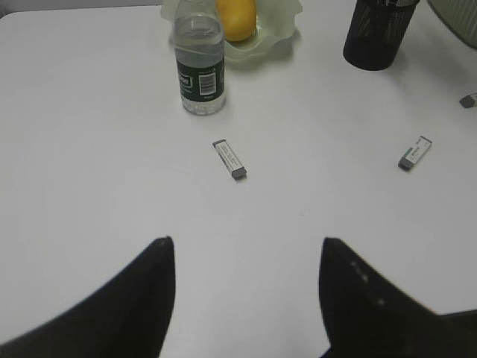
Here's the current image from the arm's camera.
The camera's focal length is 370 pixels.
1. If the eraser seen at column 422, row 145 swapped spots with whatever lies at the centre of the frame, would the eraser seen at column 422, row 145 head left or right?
Left.
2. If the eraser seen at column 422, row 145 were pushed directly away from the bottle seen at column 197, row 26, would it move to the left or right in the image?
Right.
